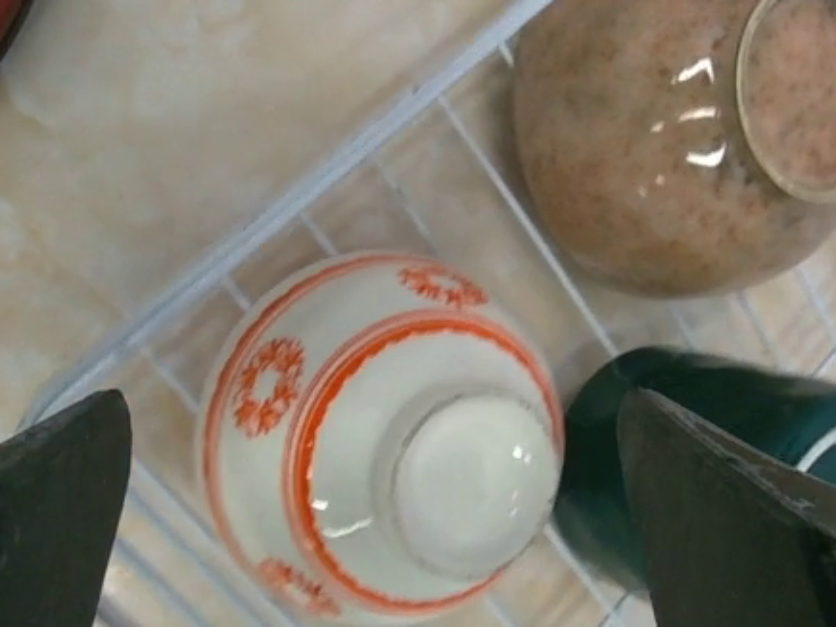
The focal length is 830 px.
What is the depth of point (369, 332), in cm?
21.4
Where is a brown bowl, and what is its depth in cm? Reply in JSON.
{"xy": [698, 108], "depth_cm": 23.2}
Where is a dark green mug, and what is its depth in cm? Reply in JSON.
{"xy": [746, 397], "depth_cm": 23.9}
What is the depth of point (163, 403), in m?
0.259
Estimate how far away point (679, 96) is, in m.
0.233
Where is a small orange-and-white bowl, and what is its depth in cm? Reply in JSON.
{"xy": [380, 434], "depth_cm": 20.2}
